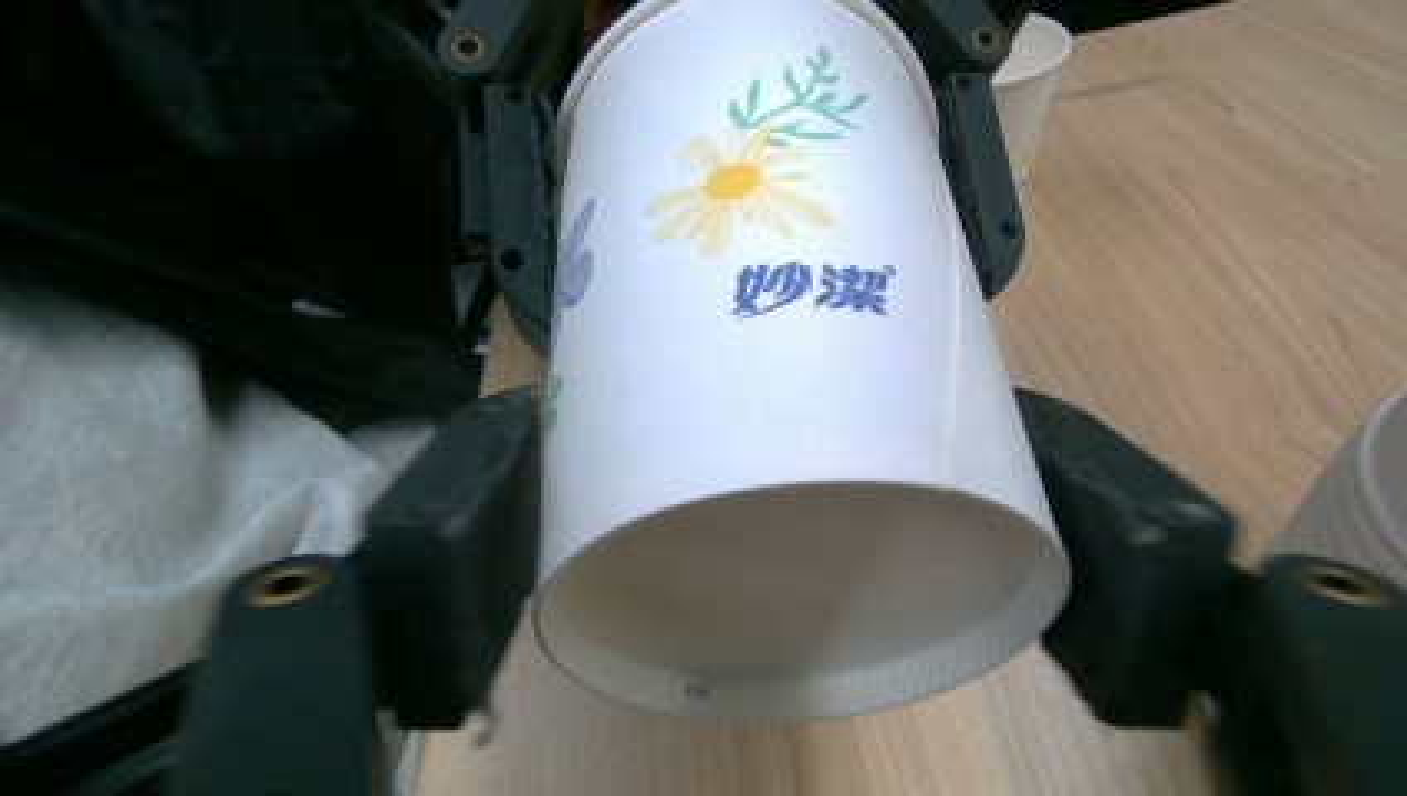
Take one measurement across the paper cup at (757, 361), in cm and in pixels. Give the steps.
Actual size ≈ 4.7 cm
Edge pixels: (549, 361), (1000, 361)
Size in pixels = 1000 - 549 = 451 px
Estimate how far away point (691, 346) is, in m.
0.066
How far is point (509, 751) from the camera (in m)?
0.223
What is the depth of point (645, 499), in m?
0.061
